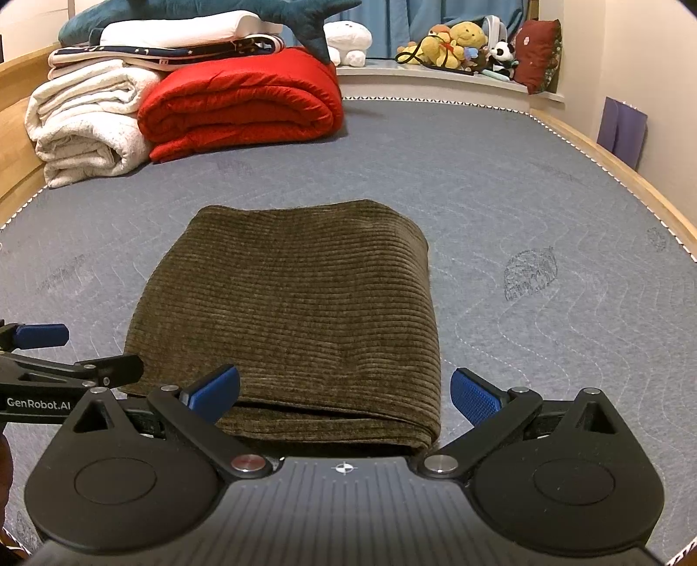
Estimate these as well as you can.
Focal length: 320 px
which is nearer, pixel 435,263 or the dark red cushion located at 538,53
Pixel 435,263.
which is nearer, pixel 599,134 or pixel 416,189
Pixel 416,189.
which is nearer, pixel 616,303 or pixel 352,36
Pixel 616,303.
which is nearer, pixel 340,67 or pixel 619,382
Pixel 619,382.
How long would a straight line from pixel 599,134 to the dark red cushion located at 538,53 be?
0.436 meters.
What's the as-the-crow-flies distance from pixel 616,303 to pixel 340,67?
1.274 meters.
